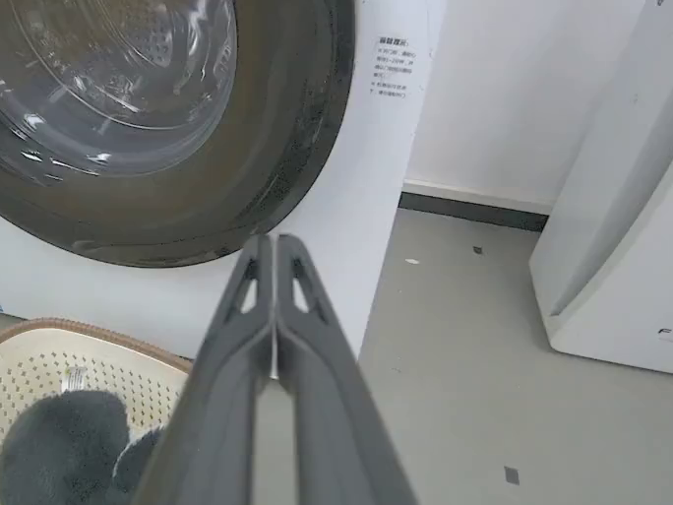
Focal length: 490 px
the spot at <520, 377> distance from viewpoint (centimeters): 78
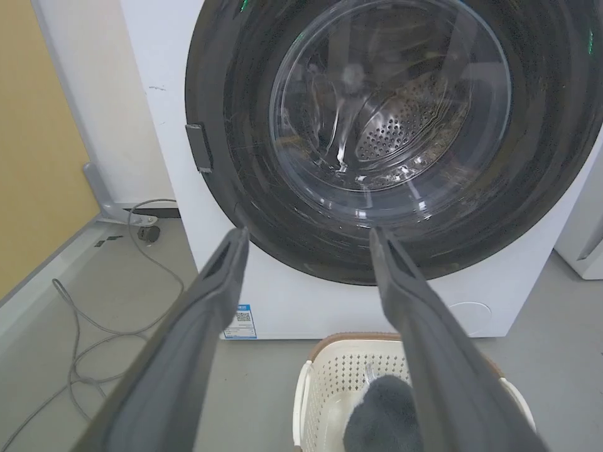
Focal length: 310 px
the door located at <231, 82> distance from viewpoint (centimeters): 35
